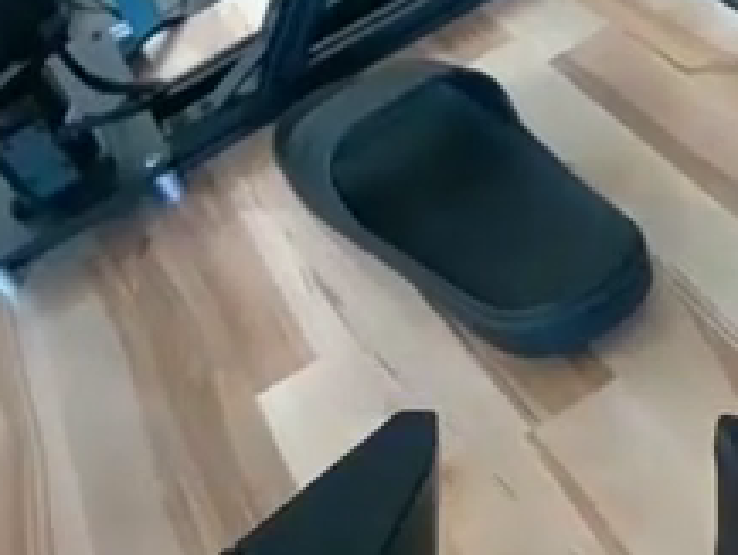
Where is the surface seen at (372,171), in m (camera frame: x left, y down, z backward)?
(-0.004, -0.053, -0.553)

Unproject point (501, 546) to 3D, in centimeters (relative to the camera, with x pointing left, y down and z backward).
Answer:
(-5.0, 9.9, -40.2)

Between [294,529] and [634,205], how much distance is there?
0.45 m

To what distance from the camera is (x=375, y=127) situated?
22.35 inches

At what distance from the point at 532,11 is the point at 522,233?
0.731ft

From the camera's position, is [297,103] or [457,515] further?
[297,103]

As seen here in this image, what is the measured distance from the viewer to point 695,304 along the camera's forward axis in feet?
1.46

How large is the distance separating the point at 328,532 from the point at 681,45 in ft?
1.78

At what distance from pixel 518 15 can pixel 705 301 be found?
27.3cm

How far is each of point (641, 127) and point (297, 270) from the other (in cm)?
18.7

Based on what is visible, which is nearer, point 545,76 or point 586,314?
point 586,314

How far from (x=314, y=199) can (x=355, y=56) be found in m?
0.15

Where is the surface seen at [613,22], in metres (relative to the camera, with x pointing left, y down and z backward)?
(-0.140, -0.144, -0.612)

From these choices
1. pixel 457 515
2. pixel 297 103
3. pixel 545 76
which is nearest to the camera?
pixel 457 515

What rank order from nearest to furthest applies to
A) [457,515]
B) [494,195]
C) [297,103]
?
1. [457,515]
2. [494,195]
3. [297,103]

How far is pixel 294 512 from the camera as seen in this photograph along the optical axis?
0.08 meters

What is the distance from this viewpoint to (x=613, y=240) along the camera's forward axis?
1.502ft

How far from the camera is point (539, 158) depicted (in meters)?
0.52

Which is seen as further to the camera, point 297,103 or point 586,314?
point 297,103

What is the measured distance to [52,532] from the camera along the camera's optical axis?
1.642 ft

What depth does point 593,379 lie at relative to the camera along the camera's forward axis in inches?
17.29

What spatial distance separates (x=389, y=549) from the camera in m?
0.07

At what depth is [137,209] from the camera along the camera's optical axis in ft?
2.18
